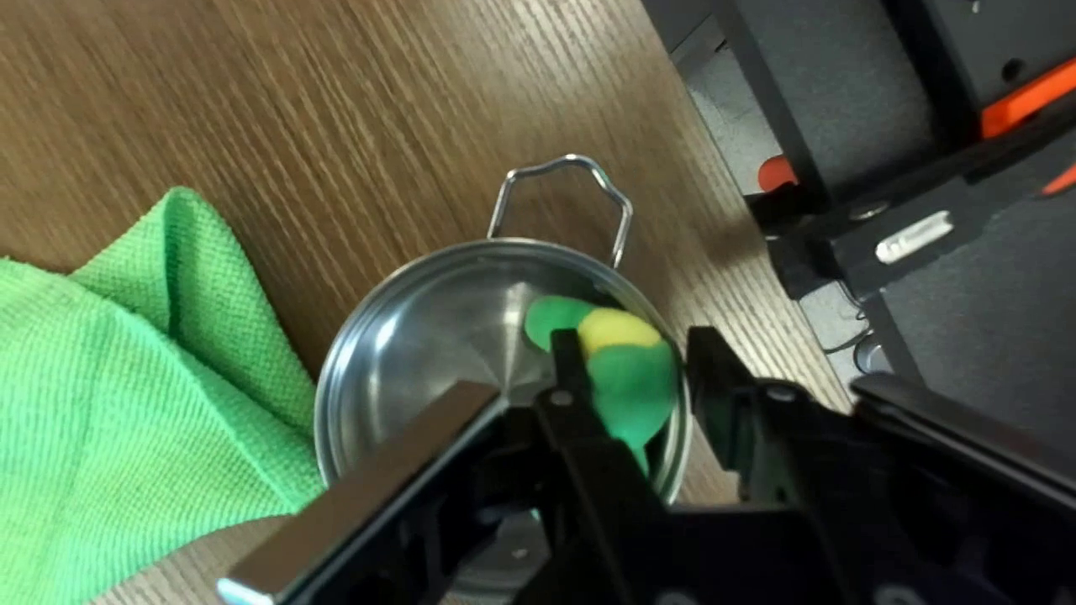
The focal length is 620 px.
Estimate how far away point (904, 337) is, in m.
0.196
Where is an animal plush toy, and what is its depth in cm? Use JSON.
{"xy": [630, 391], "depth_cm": 13.8}
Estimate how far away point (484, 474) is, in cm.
10.5
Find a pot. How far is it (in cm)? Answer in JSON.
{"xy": [419, 311], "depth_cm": 17.9}
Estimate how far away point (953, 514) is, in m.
0.105
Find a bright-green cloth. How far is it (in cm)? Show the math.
Position in the image: (127, 403)
Edge pixels: (66, 275), (178, 548)
Size in pixels = sqrt((178 - 66)^2 + (548 - 275)^2) = 295 px
Real size: about 8.7 cm
Depth = focal length * real size / size in pixels = 620 * 8.7 / 295 = 18.3 cm
